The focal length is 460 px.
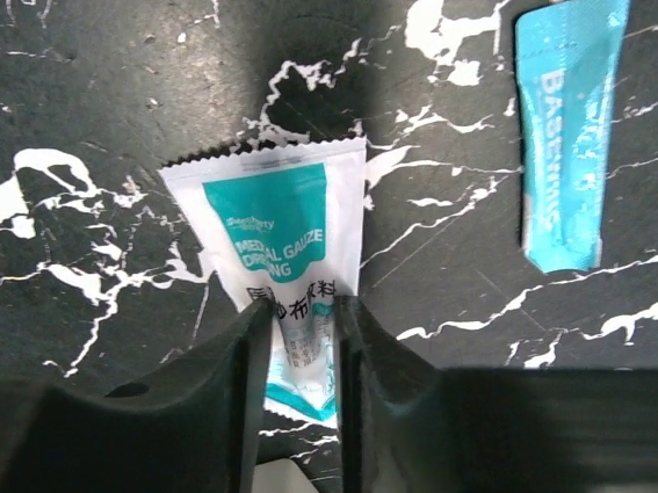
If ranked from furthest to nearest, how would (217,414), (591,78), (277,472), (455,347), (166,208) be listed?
(277,472) → (455,347) → (166,208) → (591,78) → (217,414)

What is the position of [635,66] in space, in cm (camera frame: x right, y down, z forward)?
(7.6, -4.5, 11.3)

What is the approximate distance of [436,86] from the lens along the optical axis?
11.5 centimetres

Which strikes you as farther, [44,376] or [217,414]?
[44,376]

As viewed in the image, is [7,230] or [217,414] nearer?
[217,414]

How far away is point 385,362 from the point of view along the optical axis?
0.09 metres

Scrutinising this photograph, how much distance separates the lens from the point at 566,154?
12.0cm

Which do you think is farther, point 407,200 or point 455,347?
point 455,347

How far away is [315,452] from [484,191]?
13.2cm

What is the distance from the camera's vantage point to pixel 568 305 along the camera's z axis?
0.15 m

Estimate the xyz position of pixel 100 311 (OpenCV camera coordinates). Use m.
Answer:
(-0.077, 0.022, 0.153)

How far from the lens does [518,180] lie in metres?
0.13

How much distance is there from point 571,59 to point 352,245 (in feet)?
0.24

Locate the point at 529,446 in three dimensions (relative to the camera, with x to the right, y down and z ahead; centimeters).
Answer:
(1.4, 1.4, 3.1)

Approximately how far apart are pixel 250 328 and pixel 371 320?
30 millimetres

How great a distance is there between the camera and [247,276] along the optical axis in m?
0.14

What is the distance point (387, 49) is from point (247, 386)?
0.08 meters

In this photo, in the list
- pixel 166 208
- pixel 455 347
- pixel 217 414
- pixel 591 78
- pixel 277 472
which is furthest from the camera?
pixel 277 472

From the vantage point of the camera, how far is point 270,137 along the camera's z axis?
0.12m

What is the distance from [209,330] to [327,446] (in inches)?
3.03

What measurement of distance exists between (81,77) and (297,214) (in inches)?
2.53

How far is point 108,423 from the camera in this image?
0.129 ft

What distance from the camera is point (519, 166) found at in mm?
126
